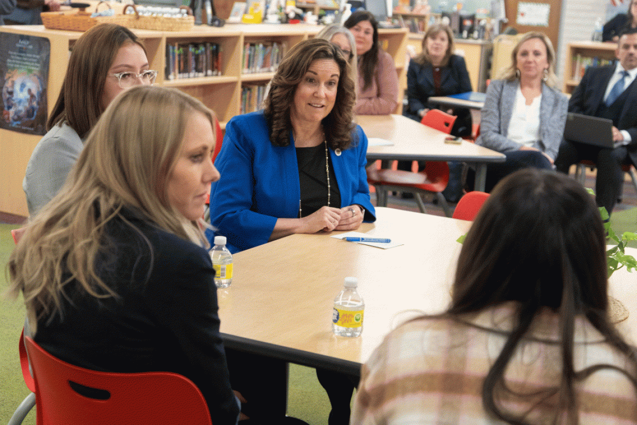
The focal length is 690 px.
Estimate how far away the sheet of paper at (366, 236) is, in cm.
248.6
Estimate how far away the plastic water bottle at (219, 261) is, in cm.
192.3
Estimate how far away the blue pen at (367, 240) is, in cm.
244.3
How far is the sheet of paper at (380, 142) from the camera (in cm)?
427.7
